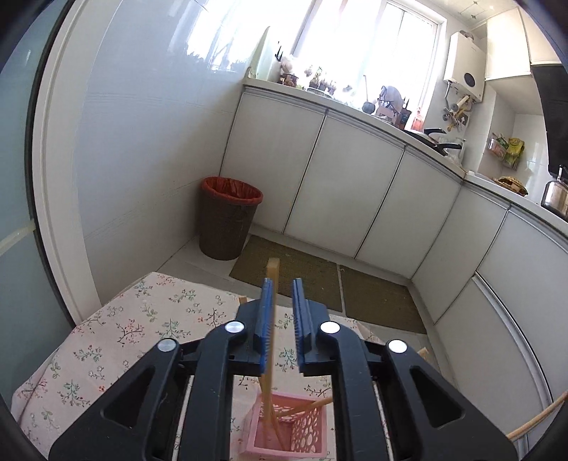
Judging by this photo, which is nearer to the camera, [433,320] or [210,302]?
[210,302]

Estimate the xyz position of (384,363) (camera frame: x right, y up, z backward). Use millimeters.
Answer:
(36, -47, -62)

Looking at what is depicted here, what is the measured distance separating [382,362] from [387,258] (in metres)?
1.174

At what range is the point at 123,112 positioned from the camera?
0.317 metres

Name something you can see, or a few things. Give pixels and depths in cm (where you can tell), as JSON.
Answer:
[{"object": "pink openwork basket", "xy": [305, 435]}, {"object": "red liner", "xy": [231, 189]}, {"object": "floral tablecloth", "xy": [116, 329], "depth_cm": 25.0}, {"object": "pale flat wooden utensil", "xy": [273, 270]}]

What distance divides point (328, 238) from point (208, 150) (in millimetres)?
712

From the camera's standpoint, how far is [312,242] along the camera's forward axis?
113.1 centimetres

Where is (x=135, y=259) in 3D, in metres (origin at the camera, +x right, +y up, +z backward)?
(-0.463, -0.086, -0.564)

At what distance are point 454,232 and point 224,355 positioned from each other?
3.884ft

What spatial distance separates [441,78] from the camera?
1.012 m

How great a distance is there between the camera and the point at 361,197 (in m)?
0.986

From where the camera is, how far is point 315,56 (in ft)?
4.034

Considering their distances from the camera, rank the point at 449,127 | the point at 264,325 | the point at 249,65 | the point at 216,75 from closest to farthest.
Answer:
the point at 264,325, the point at 216,75, the point at 249,65, the point at 449,127

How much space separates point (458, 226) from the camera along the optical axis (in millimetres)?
833

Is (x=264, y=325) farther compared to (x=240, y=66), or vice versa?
(x=240, y=66)

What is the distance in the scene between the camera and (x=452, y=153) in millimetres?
1090

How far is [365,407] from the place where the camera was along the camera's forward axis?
0.134 ft

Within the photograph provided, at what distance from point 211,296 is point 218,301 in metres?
0.017
